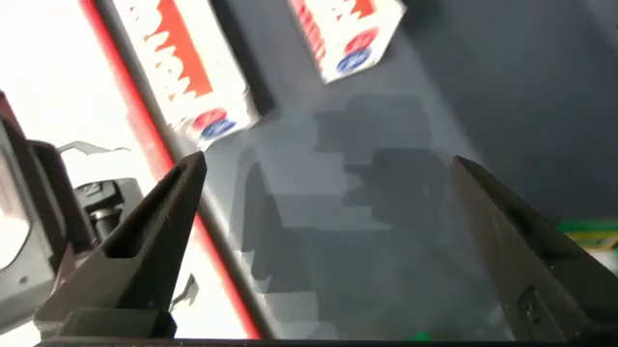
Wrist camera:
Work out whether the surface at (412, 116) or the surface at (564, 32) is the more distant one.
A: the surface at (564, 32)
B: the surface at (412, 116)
A

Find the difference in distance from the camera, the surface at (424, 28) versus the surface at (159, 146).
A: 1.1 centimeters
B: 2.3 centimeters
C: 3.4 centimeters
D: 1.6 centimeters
C

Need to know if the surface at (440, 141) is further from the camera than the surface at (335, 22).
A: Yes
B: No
A

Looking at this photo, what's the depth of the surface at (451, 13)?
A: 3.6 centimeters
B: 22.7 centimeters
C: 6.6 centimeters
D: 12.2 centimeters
B

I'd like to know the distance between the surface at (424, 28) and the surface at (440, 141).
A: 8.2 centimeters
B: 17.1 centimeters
A

